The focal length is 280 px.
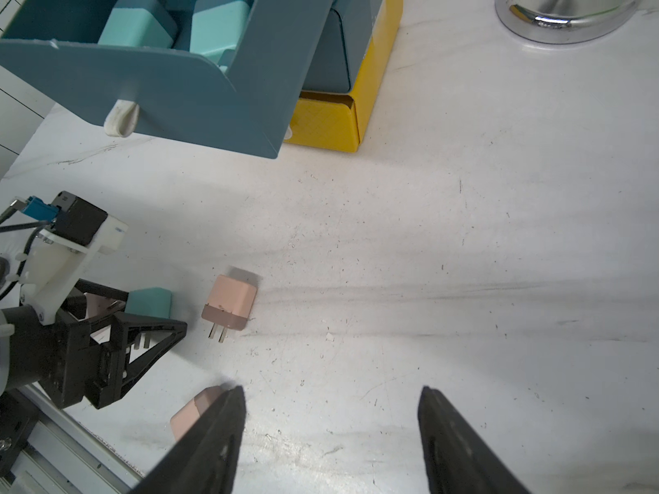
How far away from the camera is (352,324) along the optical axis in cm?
27.5

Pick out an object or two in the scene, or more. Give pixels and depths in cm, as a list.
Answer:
- white marble table (503, 215): 27.6 cm

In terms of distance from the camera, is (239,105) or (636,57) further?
(636,57)

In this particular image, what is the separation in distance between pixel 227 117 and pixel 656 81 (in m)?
0.43

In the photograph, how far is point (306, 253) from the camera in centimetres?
31.1

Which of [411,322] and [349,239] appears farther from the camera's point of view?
[349,239]

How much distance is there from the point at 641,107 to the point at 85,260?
53.6cm

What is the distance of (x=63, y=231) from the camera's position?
0.694 feet

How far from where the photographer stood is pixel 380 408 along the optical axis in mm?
247

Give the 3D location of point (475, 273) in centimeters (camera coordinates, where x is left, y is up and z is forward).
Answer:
(-14.1, -2.4, 26.4)

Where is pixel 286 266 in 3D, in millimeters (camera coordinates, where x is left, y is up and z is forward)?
(48, -21, 311)

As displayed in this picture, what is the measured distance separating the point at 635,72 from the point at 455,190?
0.741 feet

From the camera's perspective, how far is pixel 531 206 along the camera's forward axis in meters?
0.27

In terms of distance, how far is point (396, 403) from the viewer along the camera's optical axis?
245 millimetres

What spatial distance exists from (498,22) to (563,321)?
349mm

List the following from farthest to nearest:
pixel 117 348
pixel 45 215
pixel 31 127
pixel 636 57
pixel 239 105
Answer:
1. pixel 31 127
2. pixel 636 57
3. pixel 117 348
4. pixel 45 215
5. pixel 239 105

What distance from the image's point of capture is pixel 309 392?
0.26 m

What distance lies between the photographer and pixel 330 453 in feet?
0.80
